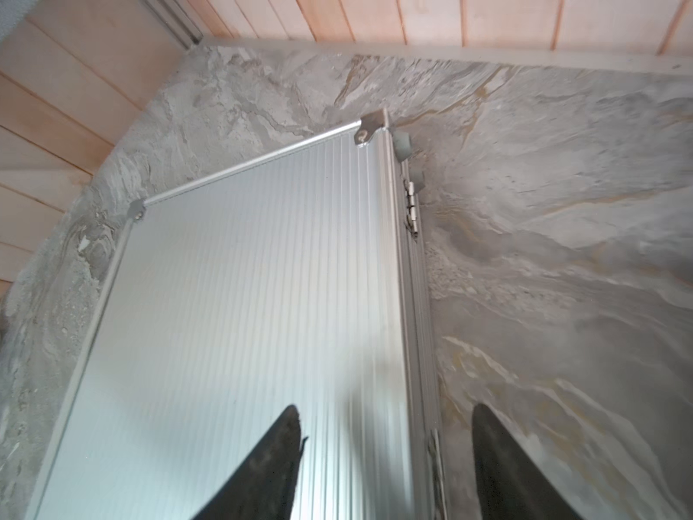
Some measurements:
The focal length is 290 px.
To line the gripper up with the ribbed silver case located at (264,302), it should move 5.8 cm to the left and 1.0 cm up.
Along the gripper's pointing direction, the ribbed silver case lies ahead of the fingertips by 4.8 cm.
